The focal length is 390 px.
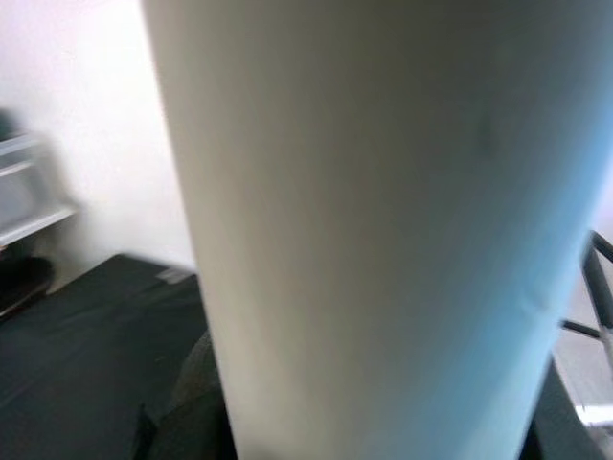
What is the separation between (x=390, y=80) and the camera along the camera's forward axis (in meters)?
0.043

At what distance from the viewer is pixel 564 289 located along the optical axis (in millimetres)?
56

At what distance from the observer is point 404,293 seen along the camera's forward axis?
50 mm

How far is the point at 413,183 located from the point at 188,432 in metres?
0.052

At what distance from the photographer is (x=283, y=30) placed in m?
0.042

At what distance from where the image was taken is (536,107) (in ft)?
0.140

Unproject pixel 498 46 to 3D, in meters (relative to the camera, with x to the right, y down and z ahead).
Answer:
(0.020, -0.019, 0.041)

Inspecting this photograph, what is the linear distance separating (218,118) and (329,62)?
0.59 inches

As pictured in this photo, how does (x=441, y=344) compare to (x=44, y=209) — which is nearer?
(x=441, y=344)

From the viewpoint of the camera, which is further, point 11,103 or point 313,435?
point 11,103

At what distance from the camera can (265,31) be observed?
43mm

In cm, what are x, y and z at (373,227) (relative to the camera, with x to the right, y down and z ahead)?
(0.8, 0.0, 4.8)

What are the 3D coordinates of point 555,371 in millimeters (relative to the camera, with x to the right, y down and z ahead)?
(42, 24, 66)

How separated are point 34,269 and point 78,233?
0.363 ft

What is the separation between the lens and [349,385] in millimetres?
56

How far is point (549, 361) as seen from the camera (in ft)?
0.211

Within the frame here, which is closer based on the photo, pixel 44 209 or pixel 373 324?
pixel 373 324

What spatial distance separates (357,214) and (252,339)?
0.081 ft

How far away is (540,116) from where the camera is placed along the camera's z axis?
0.043m

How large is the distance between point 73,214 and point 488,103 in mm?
926
